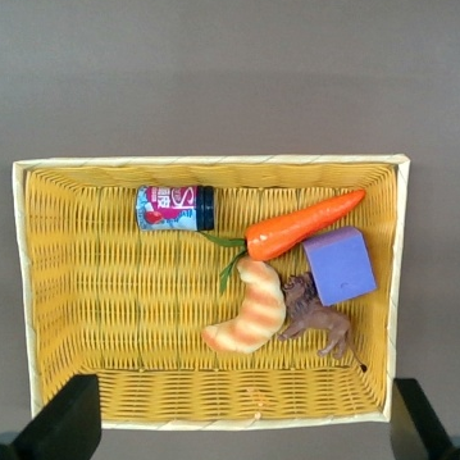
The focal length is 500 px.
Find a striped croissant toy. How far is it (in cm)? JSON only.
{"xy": [262, 314], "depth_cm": 53.9}
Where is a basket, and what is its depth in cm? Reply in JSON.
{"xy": [122, 299], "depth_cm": 56.5}
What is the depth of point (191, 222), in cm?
50.9
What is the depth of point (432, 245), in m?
0.58
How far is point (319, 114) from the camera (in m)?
0.55
